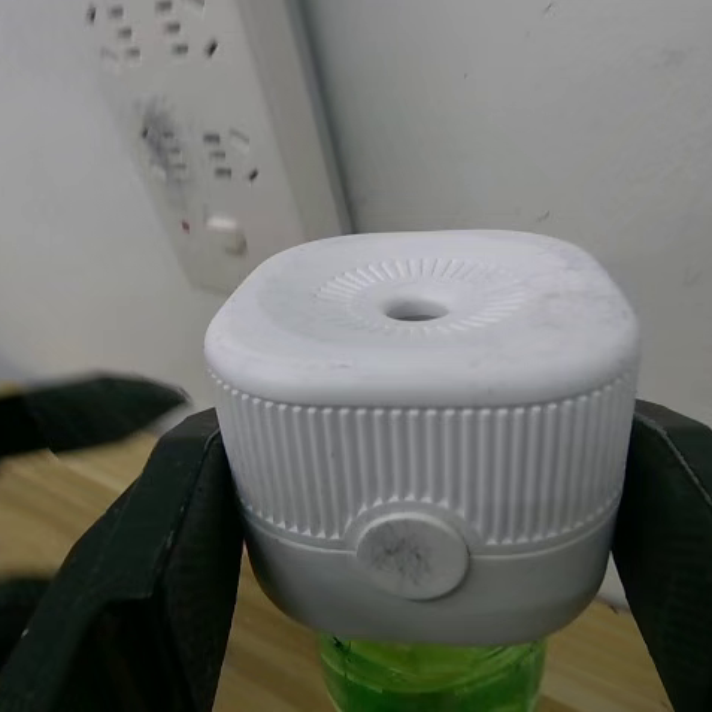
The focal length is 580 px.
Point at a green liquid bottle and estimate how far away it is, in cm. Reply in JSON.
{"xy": [432, 672], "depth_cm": 8.1}
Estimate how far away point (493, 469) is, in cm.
6.5
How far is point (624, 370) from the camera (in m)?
0.066
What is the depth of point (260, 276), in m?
0.093
